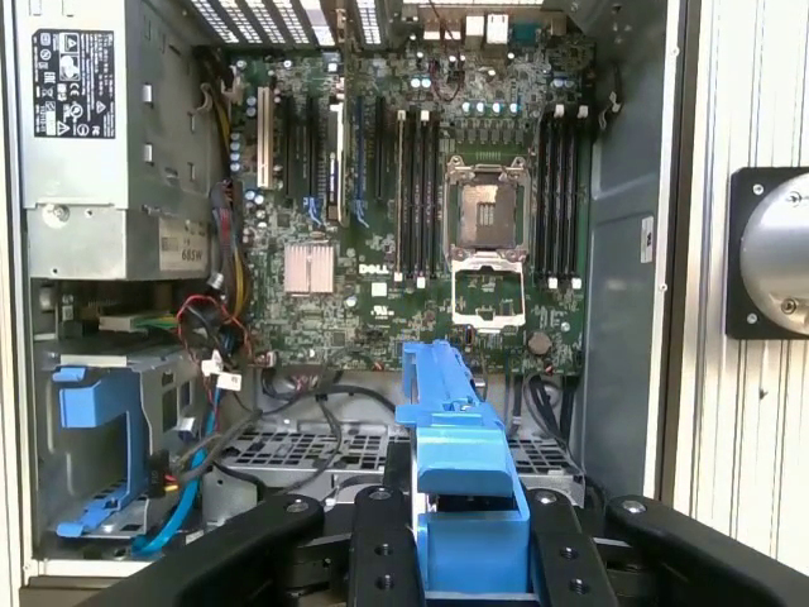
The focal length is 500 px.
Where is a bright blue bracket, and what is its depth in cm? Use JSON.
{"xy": [473, 553], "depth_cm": 9.9}
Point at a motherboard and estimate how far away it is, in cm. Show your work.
Pixel: (413, 180)
Edges: (241, 192), (587, 204)
Apparent size = √((587 - 241)² + (204 - 192)²) = 346 px
Actual size ≈ 31.0 cm
Distance = focal length × actual size / apparent size = 500 × 31.0 / 346 = 44.8 cm
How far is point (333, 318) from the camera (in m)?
0.461
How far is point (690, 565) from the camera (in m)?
0.095
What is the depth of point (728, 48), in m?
0.452
